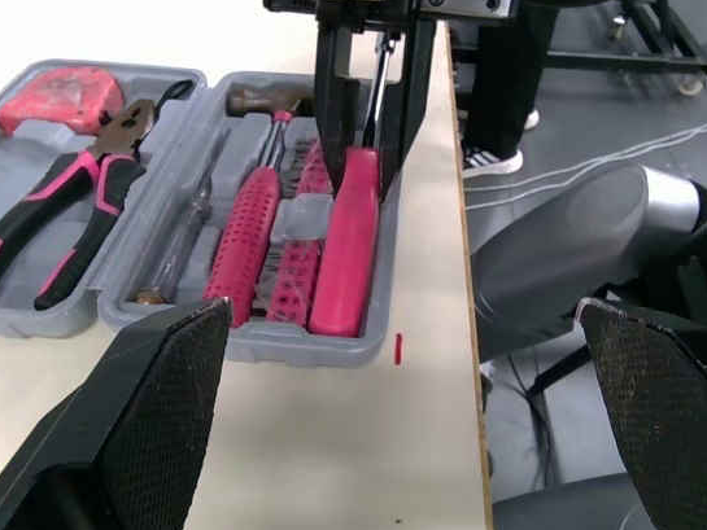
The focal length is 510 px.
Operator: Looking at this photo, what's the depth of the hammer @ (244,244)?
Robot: It's roughly 23.4 centimeters from the lens.
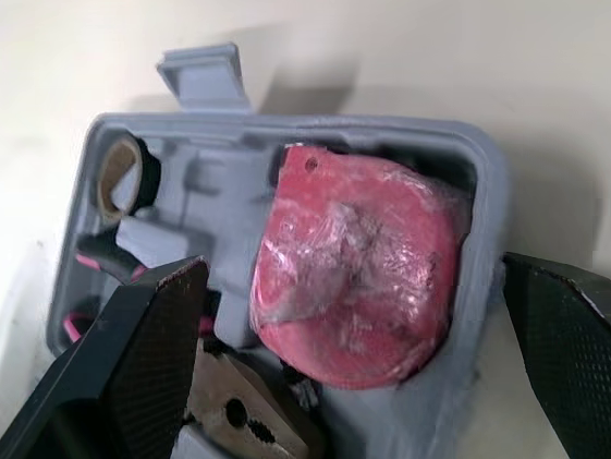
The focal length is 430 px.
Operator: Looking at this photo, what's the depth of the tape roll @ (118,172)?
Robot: It's roughly 20.3 centimeters from the lens.
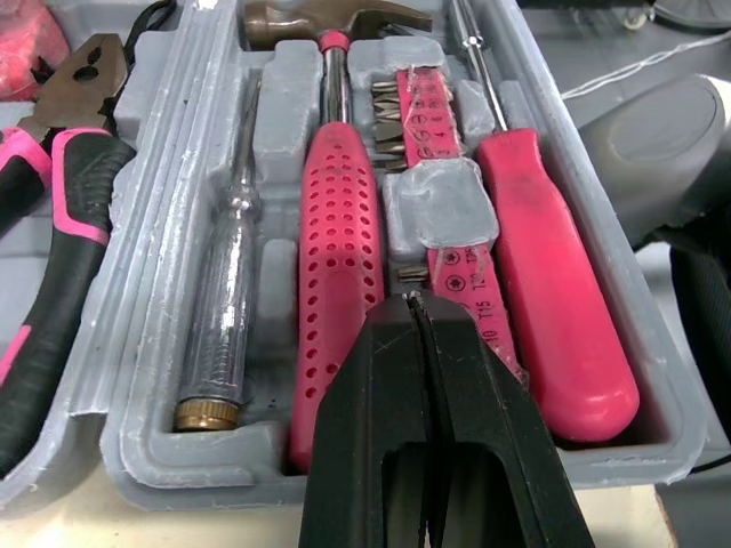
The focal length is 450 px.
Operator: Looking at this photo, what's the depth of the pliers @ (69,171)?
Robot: It's roughly 12.7 centimeters from the lens.
